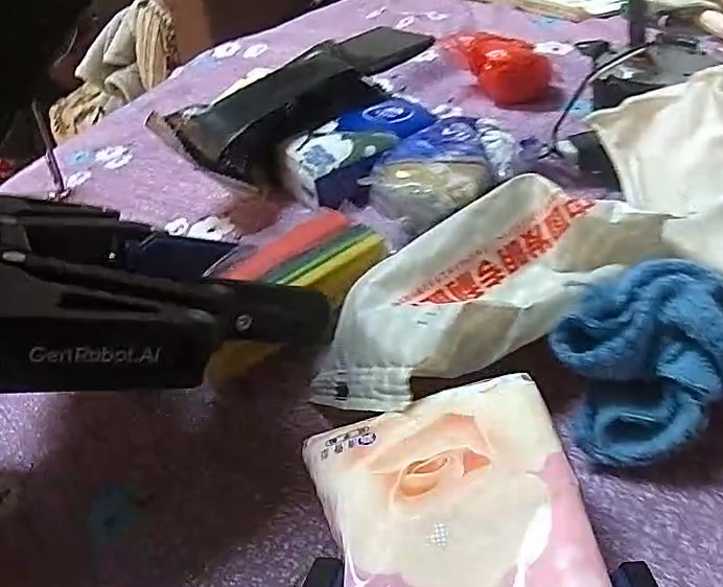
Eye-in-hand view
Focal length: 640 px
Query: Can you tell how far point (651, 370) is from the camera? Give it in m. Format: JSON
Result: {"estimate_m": 0.148}
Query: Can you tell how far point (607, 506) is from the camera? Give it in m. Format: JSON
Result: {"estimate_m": 0.147}
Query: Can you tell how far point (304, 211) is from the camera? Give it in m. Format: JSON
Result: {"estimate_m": 0.298}
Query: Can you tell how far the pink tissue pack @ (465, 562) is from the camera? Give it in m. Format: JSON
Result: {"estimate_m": 0.104}
